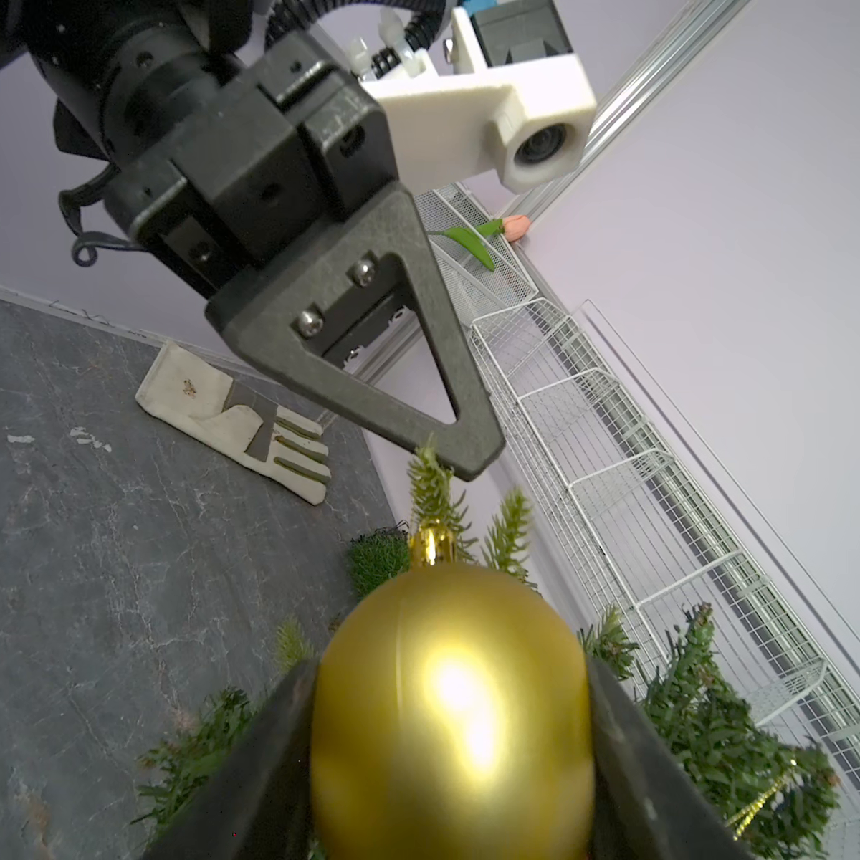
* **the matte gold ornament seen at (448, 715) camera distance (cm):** 7.2
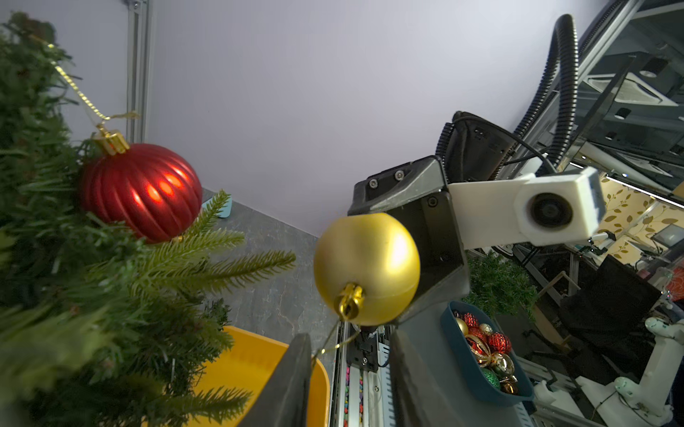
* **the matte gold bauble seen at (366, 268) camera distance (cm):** 10.0
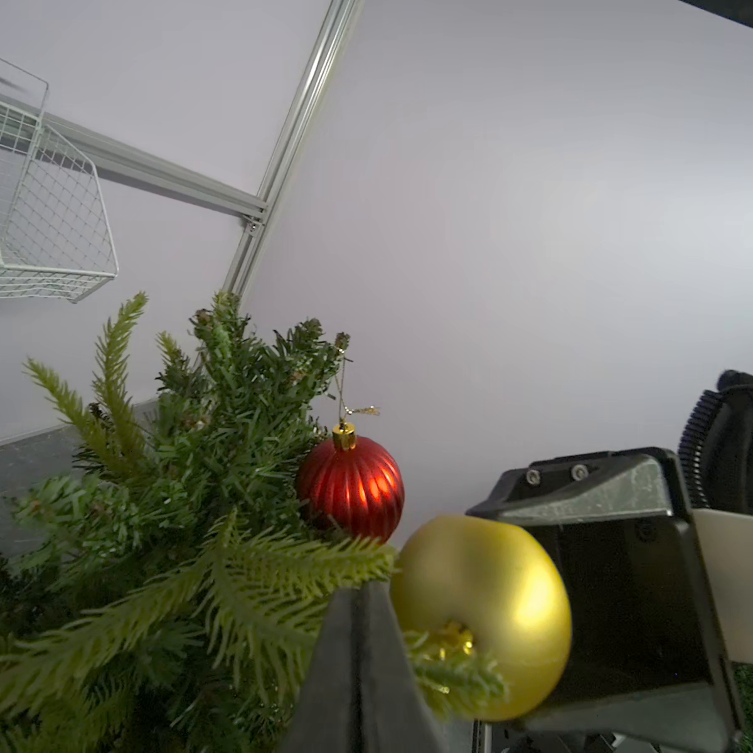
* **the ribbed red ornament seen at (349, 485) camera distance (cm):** 19.6
